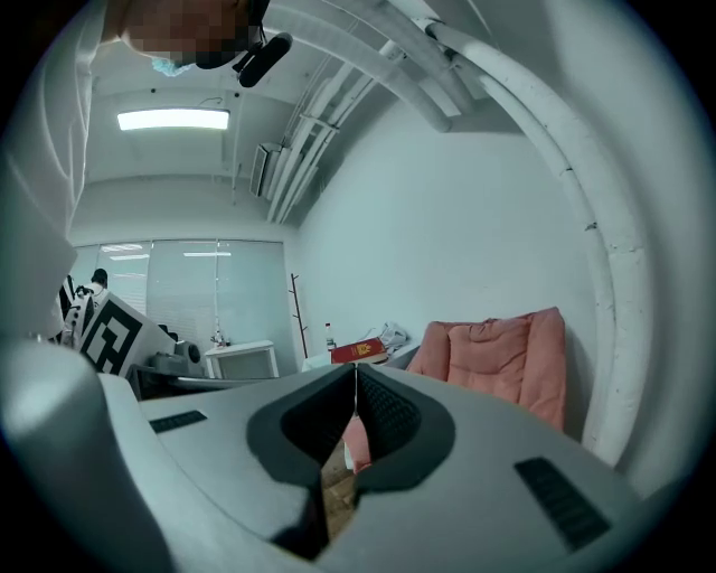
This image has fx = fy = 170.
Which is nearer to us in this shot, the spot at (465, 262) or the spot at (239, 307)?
spot at (465, 262)
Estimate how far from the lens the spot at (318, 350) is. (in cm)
226.0
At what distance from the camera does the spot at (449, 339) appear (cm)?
76.9
